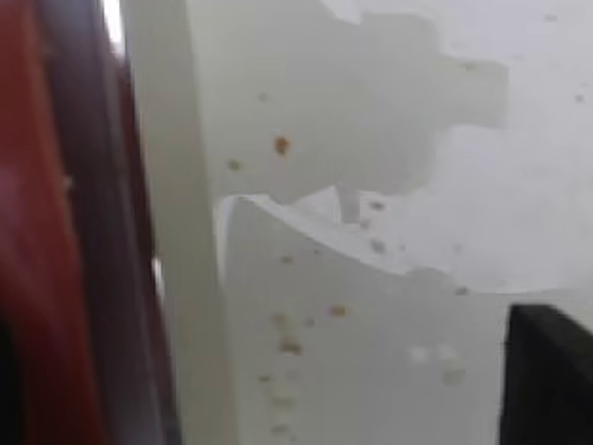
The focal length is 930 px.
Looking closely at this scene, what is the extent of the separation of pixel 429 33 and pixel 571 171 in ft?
0.121

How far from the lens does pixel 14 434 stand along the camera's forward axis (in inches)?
4.61

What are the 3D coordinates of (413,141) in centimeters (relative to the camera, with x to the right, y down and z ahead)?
(2.1, -1.5, 16.7)

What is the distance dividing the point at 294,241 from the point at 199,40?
4.1 centimetres

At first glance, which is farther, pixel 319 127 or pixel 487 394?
pixel 487 394

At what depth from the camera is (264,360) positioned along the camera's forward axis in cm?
18.1

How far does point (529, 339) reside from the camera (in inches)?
4.36

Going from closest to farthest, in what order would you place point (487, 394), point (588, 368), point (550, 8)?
point (588, 368) < point (550, 8) < point (487, 394)

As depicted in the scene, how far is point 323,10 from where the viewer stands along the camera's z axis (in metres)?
0.158

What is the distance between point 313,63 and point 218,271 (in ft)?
0.140

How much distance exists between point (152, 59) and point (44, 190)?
0.055 m

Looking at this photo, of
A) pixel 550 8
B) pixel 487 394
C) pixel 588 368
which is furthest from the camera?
pixel 487 394

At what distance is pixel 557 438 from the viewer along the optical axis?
0.104 meters

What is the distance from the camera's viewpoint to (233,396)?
0.598ft

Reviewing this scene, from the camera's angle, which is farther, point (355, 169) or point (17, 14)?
point (355, 169)

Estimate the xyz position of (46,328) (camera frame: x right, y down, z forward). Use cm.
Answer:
(-3.0, 1.3, 11.2)

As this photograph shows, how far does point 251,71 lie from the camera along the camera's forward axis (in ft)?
0.529

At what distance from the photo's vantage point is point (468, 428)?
0.188 meters

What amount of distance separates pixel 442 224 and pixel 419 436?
4.4 cm

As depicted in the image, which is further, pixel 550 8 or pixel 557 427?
pixel 550 8

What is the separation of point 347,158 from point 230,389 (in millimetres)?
51

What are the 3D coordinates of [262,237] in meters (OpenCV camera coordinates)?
(-0.006, 0.003, 0.172)

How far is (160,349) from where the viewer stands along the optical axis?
17.7 cm
